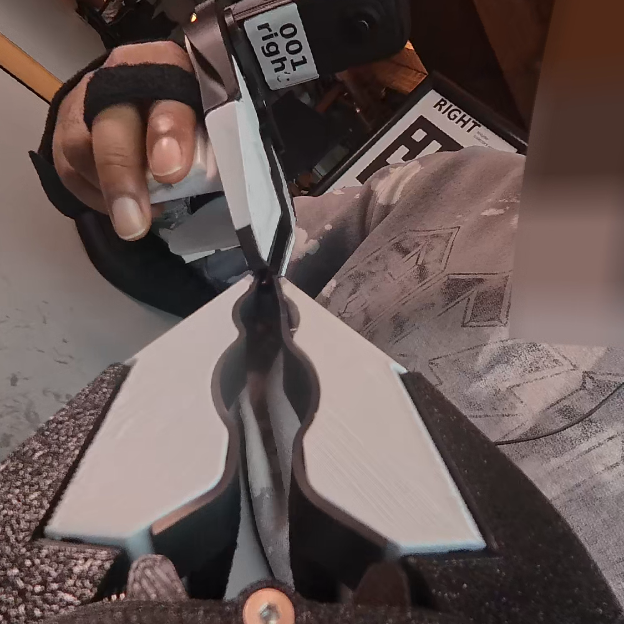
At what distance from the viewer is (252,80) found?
21.2 centimetres

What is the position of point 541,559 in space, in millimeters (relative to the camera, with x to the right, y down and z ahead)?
(31, 34, 64)

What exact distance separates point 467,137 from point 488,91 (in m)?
4.582

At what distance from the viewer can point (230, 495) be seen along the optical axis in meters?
0.071

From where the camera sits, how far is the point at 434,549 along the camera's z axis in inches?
2.51

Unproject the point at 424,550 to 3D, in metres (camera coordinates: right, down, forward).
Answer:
(0.015, 0.034, 0.064)

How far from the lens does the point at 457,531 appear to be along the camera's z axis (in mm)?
66

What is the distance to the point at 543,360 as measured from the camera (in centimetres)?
26.1

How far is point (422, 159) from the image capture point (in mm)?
415

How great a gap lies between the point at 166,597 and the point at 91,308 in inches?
11.02

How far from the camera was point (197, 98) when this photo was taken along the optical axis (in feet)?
0.583

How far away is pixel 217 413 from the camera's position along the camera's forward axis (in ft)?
0.271

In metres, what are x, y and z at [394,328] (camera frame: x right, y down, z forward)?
(0.055, 0.013, 0.320)

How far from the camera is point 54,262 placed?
30.2 cm
